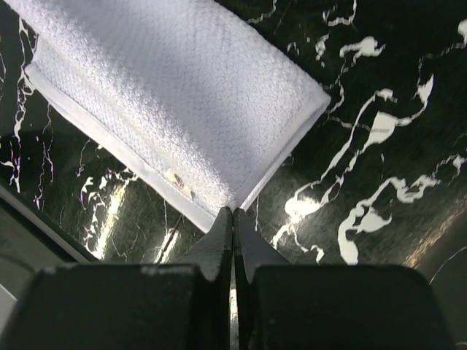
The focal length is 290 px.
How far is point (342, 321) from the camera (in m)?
0.03
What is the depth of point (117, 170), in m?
0.26
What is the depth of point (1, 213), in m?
0.35
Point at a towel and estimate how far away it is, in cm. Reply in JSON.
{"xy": [171, 83], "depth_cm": 17.3}
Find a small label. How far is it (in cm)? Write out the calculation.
Location: (169, 178)
Opposite edges: (166, 171), (194, 197)
Apparent size = √((194 − 166)² + (197 − 171)²) = 38 px
True size ≈ 3.2 cm
Distance from the camera = focal length × true size ÷ apparent size = 290 × 3.2 ÷ 38 = 24.4 cm
